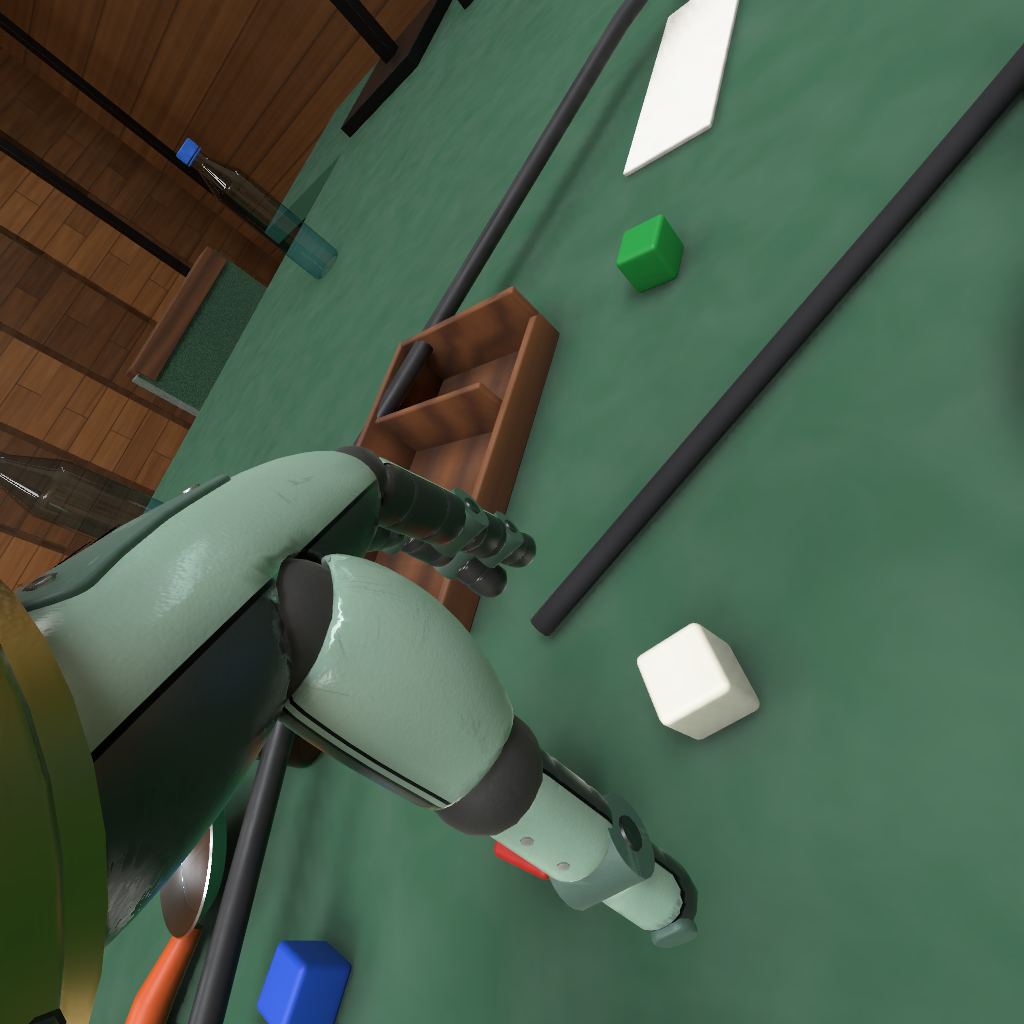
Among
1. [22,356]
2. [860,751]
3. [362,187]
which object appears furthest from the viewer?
[22,356]

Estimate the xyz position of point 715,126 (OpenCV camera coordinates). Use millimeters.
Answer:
(136, -257, 394)

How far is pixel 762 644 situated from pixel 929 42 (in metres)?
0.318

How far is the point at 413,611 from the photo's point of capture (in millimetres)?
80

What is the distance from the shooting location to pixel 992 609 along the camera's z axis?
0.575 feet

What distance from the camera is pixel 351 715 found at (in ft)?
0.245

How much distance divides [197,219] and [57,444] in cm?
131.6

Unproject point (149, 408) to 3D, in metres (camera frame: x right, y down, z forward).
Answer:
(-1.689, -0.482, 2.750)

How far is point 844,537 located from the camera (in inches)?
8.43

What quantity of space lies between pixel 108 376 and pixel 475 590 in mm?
3101

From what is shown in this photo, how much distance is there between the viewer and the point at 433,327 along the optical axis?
0.435m

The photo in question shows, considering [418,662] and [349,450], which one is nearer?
[418,662]

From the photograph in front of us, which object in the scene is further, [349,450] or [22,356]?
[22,356]

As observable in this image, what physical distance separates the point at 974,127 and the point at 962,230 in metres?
0.047

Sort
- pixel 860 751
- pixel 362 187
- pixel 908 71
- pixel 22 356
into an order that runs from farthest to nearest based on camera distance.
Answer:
pixel 22 356, pixel 362 187, pixel 908 71, pixel 860 751

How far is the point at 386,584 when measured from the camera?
8.1 centimetres

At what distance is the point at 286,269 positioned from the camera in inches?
50.37

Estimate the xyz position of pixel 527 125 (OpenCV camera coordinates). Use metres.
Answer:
(0.017, -0.423, 0.647)

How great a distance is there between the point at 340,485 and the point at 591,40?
2.424ft

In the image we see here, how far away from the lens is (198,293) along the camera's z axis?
168.4cm

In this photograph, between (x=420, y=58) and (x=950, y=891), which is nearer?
(x=950, y=891)

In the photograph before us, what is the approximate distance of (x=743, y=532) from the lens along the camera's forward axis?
243mm

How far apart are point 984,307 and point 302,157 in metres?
2.778
